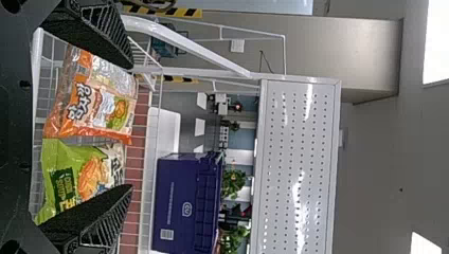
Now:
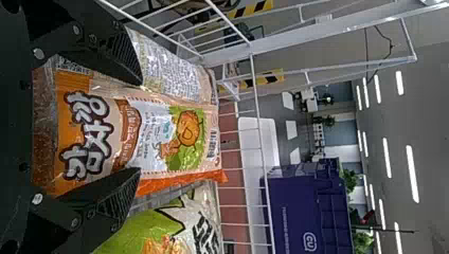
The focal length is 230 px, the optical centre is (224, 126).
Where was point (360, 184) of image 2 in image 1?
[248, 185]
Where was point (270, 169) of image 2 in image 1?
[168, 154]
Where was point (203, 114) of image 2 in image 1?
[128, 103]
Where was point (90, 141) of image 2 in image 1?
[80, 105]
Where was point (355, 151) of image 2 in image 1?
[250, 156]
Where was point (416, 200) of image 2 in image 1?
hidden
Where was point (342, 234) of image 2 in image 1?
[210, 203]
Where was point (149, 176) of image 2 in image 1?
[96, 127]
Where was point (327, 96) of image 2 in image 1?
[237, 104]
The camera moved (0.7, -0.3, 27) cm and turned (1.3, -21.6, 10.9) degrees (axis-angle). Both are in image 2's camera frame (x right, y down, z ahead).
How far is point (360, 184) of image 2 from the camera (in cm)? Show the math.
Same point in image 1: (248, 185)
Lens distortion: small
Corrected for the turn = (248, 185) rotated by (-1.3, 21.6, -10.9) degrees = (358, 183)
Disparity in x = 358 - 360 = -2 px, too small to triangulate
Estimated depth ≈ 789.0 cm
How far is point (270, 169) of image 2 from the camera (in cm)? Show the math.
Same point in image 1: (168, 154)
Lens distortion: small
Corrected for the turn = (168, 154) rotated by (-1.3, 21.6, -10.9) degrees = (262, 161)
Disparity in x = 262 - 270 = -8 px, too small to triangulate
Estimated depth ≈ 113.8 cm
